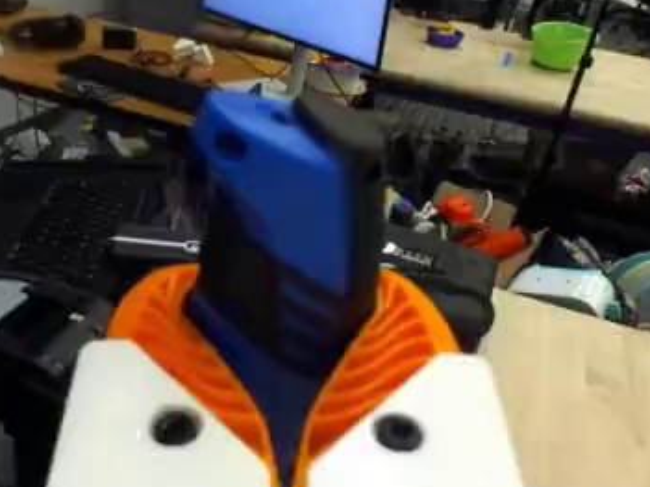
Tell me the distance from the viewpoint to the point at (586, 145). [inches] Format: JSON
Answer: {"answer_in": 96}
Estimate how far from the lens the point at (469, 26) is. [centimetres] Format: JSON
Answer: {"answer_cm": 309}
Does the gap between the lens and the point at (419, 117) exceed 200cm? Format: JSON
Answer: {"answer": true}
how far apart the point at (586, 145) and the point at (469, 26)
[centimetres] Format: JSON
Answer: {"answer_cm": 94}
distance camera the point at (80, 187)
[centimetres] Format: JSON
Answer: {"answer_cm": 97}
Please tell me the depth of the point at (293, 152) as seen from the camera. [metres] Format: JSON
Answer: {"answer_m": 0.16}
